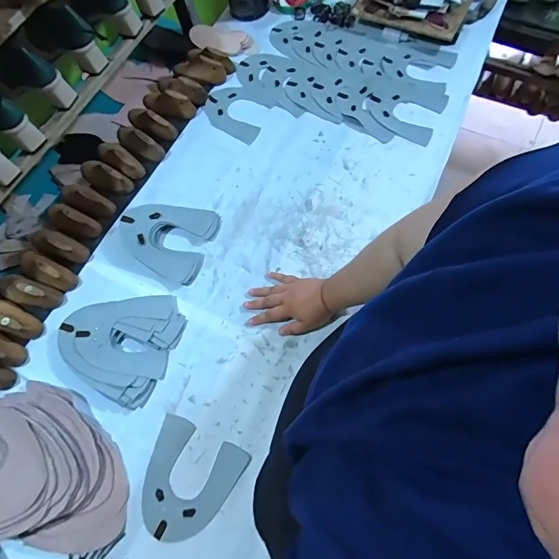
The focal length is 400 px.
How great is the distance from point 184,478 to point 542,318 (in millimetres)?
628

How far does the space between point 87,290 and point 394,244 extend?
2.000ft

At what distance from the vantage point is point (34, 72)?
0.754m

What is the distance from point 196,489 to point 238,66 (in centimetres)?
92.1

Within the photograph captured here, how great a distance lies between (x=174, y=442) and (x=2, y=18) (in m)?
0.744

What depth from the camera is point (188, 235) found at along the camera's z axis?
0.821 meters

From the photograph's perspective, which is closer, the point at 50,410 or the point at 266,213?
the point at 50,410

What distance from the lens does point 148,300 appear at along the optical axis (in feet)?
2.561

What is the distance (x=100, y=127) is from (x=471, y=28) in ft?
3.395

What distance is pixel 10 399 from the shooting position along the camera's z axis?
2.402 ft

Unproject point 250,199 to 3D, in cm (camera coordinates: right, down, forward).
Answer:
(-6.0, -16.8, 82.7)

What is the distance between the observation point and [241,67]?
3.186 ft

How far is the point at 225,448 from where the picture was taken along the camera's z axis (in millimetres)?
679

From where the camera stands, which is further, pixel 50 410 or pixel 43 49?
pixel 43 49

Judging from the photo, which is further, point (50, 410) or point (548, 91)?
point (548, 91)

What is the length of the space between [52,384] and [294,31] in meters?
0.982

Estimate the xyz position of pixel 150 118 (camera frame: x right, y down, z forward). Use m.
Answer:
(-0.289, -0.361, 0.891)

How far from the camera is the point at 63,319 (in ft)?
2.553

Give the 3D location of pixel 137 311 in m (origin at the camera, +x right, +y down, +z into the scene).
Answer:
(-0.267, 0.059, 0.768)

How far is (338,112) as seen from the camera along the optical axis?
89.4 centimetres

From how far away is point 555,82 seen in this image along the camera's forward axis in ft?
4.273

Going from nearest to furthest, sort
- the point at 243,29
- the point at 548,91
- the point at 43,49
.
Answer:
the point at 43,49
the point at 243,29
the point at 548,91

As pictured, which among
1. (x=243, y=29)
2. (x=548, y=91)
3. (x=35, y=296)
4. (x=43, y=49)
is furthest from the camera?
(x=548, y=91)
